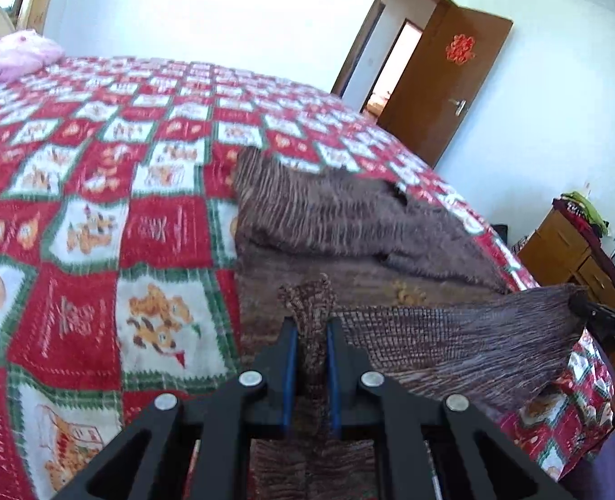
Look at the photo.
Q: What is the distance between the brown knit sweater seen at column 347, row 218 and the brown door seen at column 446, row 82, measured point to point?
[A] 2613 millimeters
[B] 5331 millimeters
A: A
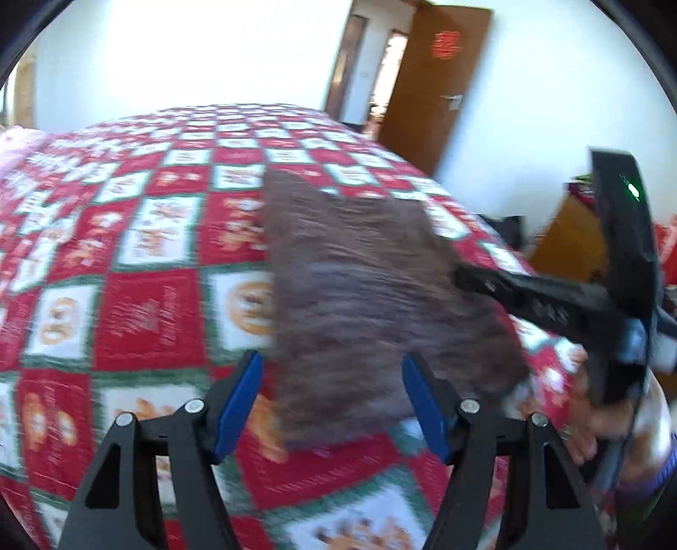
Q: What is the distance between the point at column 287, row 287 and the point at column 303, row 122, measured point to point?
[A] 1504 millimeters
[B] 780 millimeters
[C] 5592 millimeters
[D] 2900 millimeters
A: B
